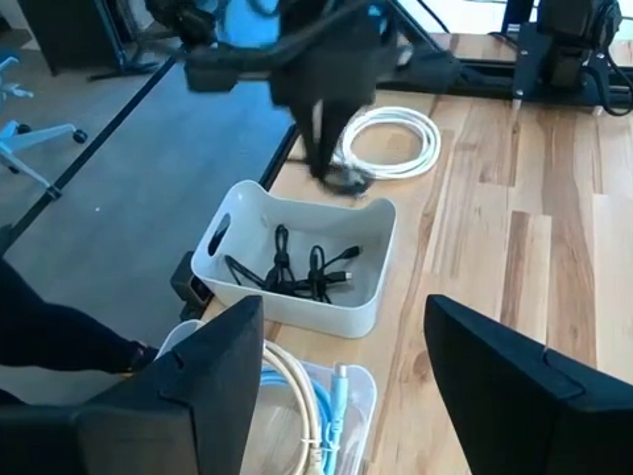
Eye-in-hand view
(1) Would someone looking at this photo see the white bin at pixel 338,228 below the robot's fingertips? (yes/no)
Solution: no
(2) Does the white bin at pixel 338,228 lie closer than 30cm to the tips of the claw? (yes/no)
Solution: no
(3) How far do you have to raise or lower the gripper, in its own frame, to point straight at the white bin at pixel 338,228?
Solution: 11.6cm down
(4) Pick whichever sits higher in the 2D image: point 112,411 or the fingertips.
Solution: the fingertips
